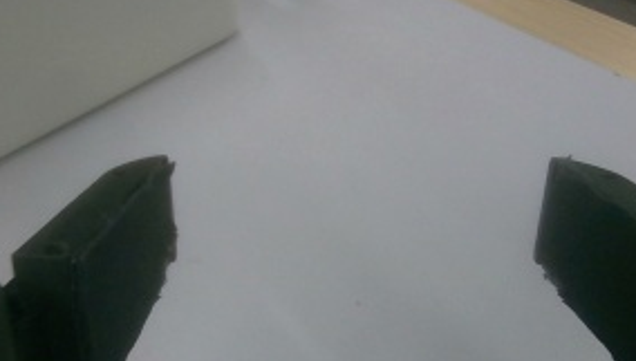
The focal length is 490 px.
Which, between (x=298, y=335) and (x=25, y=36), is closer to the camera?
(x=298, y=335)

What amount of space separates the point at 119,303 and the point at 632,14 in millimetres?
1842

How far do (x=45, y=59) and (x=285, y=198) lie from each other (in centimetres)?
15.0

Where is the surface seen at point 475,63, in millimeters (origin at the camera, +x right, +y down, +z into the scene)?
(105, -78, 322)

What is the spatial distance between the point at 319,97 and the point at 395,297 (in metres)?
0.14

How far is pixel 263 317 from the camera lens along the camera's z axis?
217mm

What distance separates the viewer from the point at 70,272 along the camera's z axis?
0.199 feet

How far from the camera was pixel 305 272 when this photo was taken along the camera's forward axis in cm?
23.0

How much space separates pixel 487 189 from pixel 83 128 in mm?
237

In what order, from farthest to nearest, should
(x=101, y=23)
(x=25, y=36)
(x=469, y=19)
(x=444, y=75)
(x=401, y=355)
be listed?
(x=469, y=19), (x=444, y=75), (x=101, y=23), (x=25, y=36), (x=401, y=355)

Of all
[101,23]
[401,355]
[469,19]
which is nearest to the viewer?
[401,355]

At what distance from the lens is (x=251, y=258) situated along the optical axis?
23.5cm

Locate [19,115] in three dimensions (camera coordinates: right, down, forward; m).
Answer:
(-0.166, -0.036, 0.265)

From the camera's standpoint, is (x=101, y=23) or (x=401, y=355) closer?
(x=401, y=355)

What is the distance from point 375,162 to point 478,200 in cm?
5.8

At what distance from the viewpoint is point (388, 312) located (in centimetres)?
21.7

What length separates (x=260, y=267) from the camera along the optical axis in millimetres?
232

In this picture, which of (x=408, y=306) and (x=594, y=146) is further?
(x=594, y=146)

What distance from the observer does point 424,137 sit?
281mm

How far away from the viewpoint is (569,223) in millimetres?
88

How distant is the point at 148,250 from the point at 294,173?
0.617 feet

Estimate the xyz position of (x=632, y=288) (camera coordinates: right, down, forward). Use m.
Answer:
(0.048, 0.016, 0.075)

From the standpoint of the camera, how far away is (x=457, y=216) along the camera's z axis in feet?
0.81
